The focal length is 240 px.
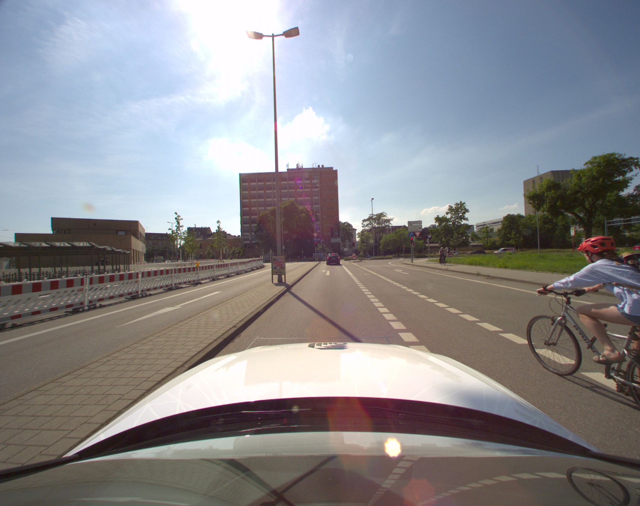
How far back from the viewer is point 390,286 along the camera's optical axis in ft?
35.2

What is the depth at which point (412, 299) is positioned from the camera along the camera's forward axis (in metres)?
7.78

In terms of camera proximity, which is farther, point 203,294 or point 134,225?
point 134,225

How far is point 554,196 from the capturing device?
1092 inches

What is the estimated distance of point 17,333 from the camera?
5.36m

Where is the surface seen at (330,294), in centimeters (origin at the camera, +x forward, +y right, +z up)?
(867, 21, -155)

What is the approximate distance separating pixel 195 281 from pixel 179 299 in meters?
5.97

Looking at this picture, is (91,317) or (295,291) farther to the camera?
(295,291)

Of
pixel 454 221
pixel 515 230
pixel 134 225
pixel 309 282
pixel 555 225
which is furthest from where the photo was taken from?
pixel 555 225

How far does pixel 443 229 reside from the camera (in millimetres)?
69872

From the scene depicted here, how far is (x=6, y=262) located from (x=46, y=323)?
87.5ft

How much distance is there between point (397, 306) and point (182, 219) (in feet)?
75.4

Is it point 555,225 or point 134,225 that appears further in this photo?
point 555,225

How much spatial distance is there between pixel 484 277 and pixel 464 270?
3643 mm

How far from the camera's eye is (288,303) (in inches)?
286

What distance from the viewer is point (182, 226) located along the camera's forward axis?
23.2 metres

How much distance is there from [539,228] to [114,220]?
103267 mm

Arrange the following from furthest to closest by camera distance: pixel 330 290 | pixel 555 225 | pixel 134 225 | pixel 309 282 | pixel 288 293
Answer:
pixel 555 225 → pixel 134 225 → pixel 309 282 → pixel 330 290 → pixel 288 293

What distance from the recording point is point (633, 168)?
2491 cm

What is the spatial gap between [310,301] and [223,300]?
2.82 meters

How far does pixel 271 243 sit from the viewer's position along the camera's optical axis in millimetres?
77383

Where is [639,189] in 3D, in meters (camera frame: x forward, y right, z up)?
(60.74, 79.89, 15.59)

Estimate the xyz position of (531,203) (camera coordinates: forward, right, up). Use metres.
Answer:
(30.79, 26.67, 6.11)
